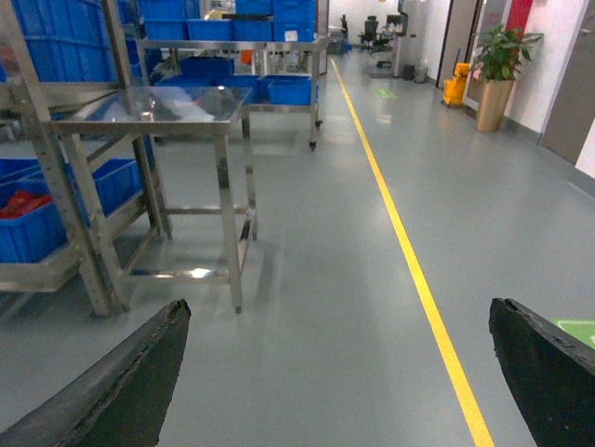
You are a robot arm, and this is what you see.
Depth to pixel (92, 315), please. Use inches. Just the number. 59.3
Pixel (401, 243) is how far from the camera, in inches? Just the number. 79.4
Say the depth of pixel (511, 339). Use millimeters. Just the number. 91
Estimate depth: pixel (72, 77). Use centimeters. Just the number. 139.5
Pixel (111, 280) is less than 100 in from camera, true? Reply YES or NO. YES
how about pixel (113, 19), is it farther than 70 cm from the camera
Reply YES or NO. YES
